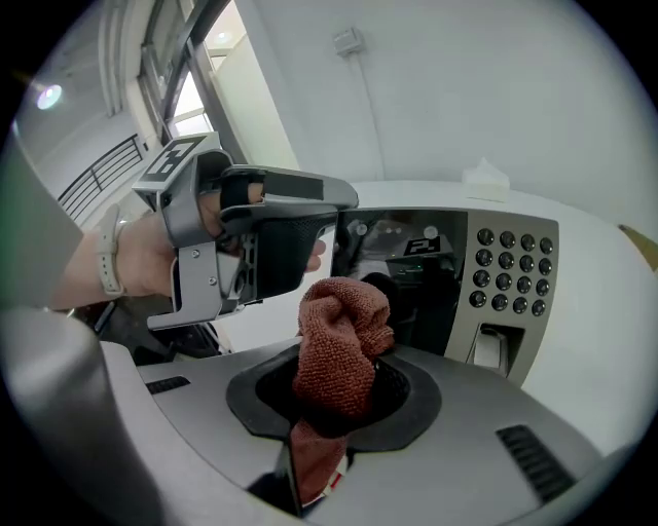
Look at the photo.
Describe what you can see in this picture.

A reddish-brown cloth hangs in front of a silver panel with round dark buttons, while a person's arm with a pale watch reaches in from the left with a grey and black device around the hand.

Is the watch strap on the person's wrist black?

No, the strap is a pale, whitish colour.

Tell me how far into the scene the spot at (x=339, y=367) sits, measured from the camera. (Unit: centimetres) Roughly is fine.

6

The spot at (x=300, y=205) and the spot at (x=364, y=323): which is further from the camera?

spot at (x=300, y=205)

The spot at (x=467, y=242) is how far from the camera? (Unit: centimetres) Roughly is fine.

7

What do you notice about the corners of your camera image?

The corners are dark, as is typical of a round fisheye view.

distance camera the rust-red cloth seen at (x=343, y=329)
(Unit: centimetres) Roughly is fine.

8

